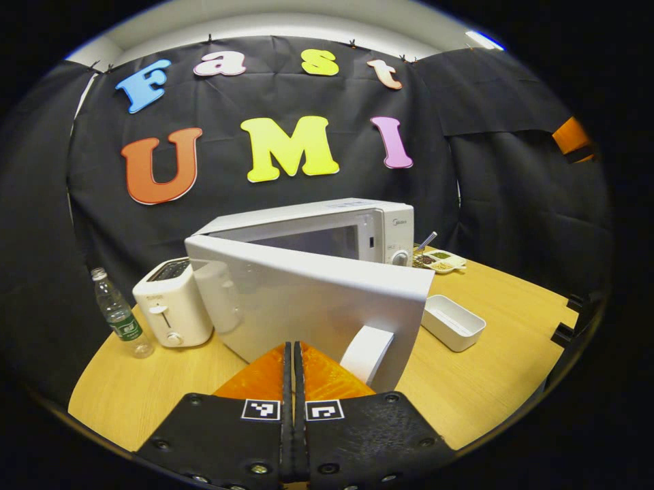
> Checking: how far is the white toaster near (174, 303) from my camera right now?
Roughly 28.2cm from the viewpoint.
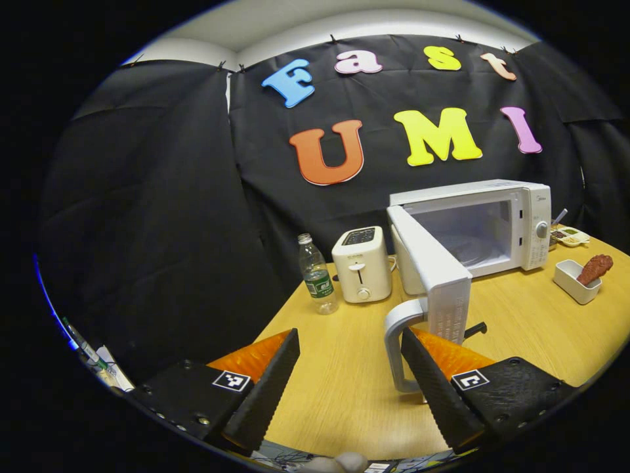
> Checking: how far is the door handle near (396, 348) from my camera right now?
Roughly 14.0cm from the viewpoint.
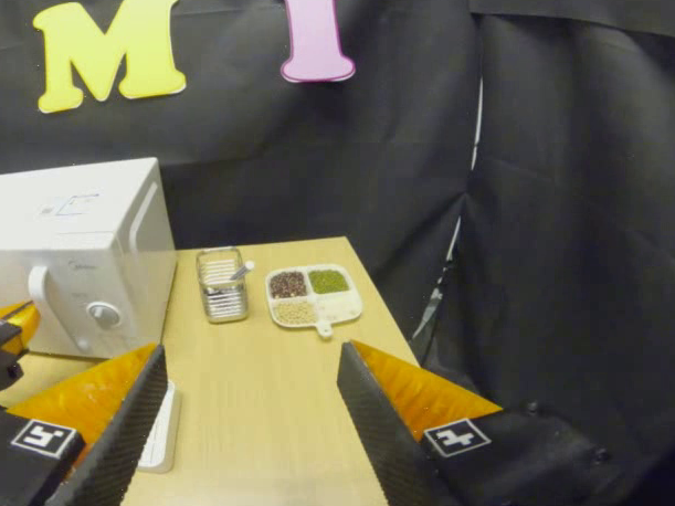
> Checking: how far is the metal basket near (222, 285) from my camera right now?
Roughly 55.2cm from the viewpoint.
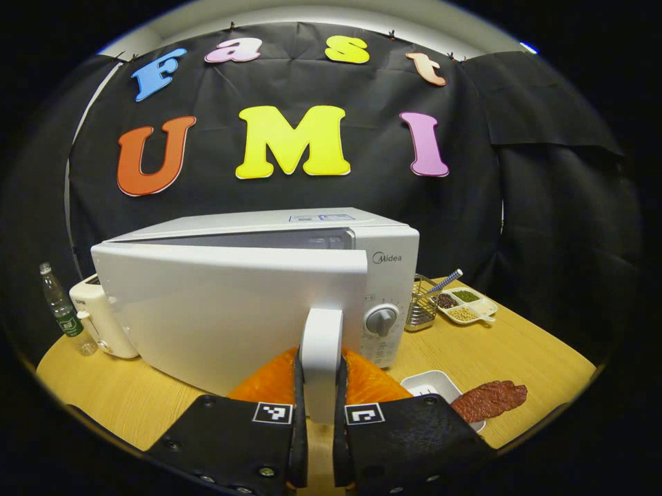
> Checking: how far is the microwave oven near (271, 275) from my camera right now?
Roughly 12.1cm from the viewpoint.
